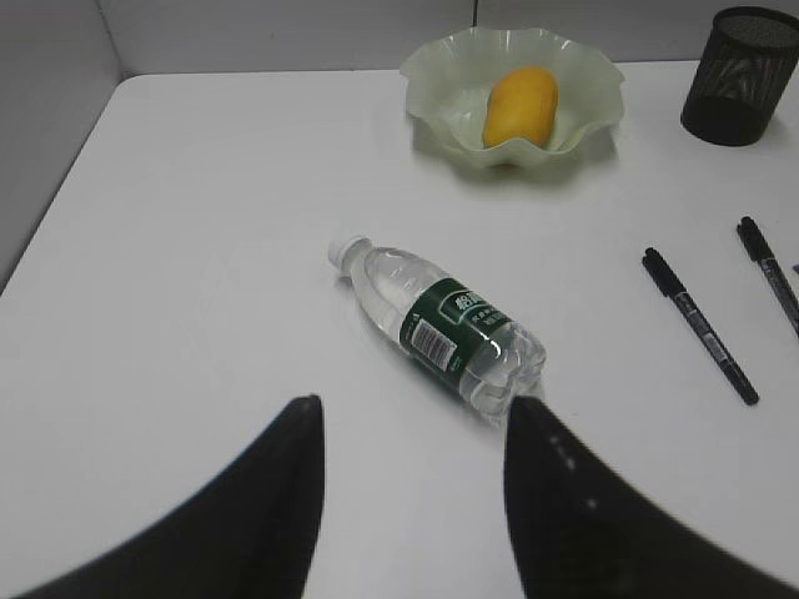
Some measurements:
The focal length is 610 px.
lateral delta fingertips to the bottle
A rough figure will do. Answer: Probably 0.02 m right.
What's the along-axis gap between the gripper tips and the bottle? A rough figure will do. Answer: Something like 0.25 m.
